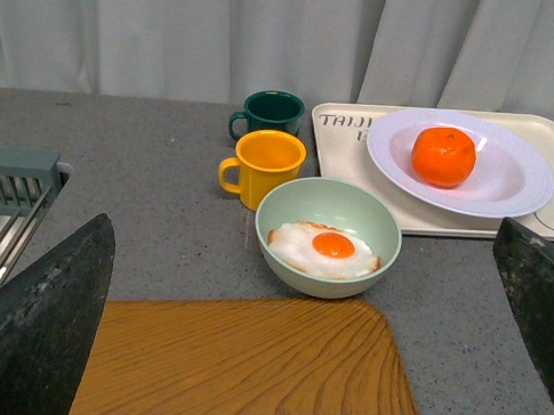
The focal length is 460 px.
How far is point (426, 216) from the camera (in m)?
0.533
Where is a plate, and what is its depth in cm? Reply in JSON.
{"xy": [508, 184], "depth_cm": 58.4}
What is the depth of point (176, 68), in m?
0.702
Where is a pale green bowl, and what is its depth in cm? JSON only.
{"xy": [326, 201], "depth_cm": 48.6}
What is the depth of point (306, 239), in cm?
45.1
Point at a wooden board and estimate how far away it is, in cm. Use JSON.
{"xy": [263, 355], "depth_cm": 36.0}
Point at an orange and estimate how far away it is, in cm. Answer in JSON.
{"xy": [443, 152], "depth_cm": 53.8}
